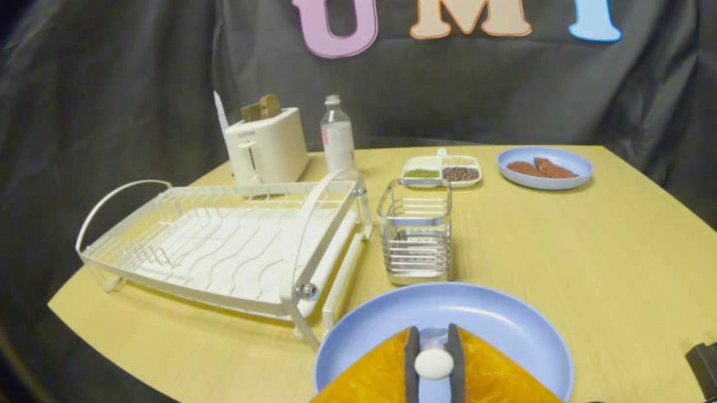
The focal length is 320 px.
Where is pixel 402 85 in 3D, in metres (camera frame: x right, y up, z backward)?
(0.116, 0.396, -0.882)

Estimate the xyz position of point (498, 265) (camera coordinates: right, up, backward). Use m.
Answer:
(0.179, -0.097, -0.380)

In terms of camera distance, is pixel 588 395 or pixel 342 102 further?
pixel 342 102

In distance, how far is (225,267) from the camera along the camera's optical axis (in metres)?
0.445

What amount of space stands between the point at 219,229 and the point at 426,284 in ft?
1.343

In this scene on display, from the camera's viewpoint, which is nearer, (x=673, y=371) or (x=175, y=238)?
(x=673, y=371)

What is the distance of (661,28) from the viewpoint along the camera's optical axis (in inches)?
18.94

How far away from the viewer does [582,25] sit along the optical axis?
61.2cm

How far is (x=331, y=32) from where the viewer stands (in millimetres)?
859

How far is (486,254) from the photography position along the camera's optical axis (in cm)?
40.5

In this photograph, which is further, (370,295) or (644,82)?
(644,82)

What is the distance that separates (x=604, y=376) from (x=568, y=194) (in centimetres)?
39.7

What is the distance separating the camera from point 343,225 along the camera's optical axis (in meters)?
0.449

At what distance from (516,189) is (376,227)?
0.275 metres

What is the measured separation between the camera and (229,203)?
0.656 metres

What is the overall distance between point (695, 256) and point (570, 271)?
225mm

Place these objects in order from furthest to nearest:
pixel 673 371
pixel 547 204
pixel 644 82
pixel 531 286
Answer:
pixel 644 82 > pixel 547 204 > pixel 531 286 > pixel 673 371

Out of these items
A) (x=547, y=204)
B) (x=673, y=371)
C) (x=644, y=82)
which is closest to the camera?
(x=673, y=371)

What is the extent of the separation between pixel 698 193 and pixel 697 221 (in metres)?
0.533

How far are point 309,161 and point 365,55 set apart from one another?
1.302 ft

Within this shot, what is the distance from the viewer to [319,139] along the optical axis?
1.044 metres

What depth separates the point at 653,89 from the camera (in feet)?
1.950

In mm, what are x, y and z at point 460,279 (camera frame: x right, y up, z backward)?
(125, -114, -375)
